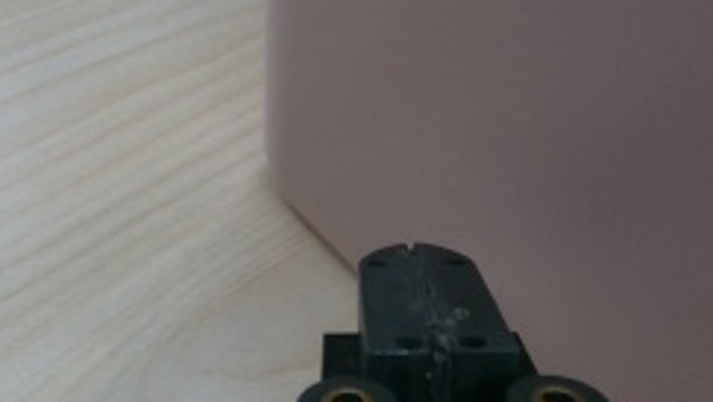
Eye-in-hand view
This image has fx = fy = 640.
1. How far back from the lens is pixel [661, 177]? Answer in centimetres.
7.8 centimetres
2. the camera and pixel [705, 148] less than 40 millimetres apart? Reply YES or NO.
NO
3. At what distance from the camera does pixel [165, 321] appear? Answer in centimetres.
15.3 centimetres
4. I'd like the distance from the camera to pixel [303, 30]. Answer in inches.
4.8 inches
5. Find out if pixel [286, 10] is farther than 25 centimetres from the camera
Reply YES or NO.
NO
